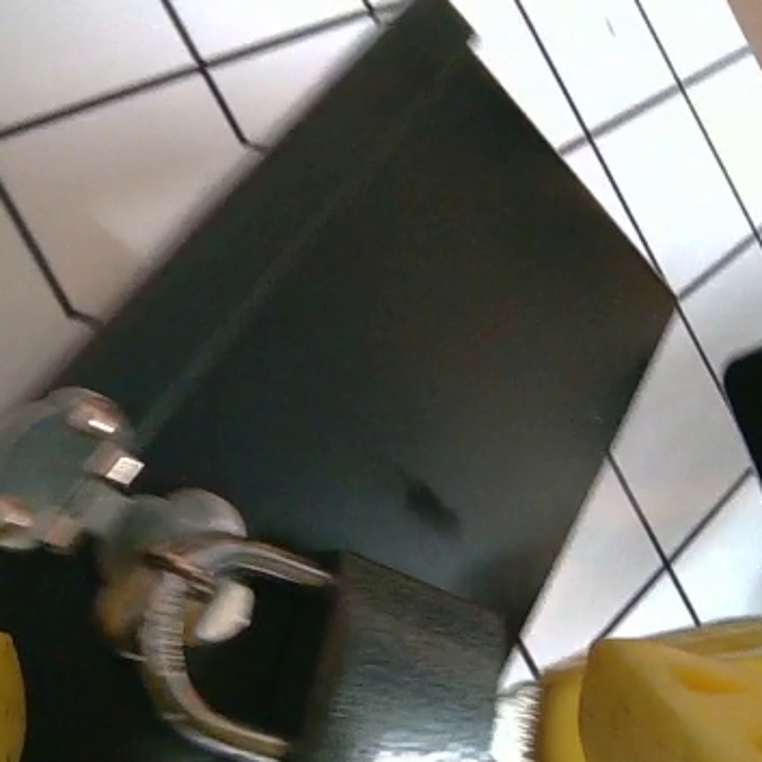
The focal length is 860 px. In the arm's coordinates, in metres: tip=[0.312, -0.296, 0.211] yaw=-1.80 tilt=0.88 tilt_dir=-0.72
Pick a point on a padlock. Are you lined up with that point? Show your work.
Padlock: at (406, 704)
Spot straight below the gripper: (204, 666)
Error right in the image ≈ 0.027 m
Error up in the image ≈ -0.006 m
Image right, in the arm's axes = (cos(yaw), sin(yaw)) = (cos(-1.80), sin(-1.80)) = (-0.227, -0.974)
Image up, in the arm's axes = (-sin(yaw), cos(yaw)) = (0.974, -0.227)
Move = error right × image right + error up × image up = 0.027 × (-0.227, -0.974) + (-0.006) × (0.974, -0.227) = (-0.012, -0.025) m
Target = tip + move = (0.312, -0.296) + (-0.012, -0.025) = (0.300, -0.321) m
Distance to move = √((-0.012)² + (-0.025)²) = 0.028 m
Lined up (within 0.02 m)? 0.028 ≥ 0.02, so no
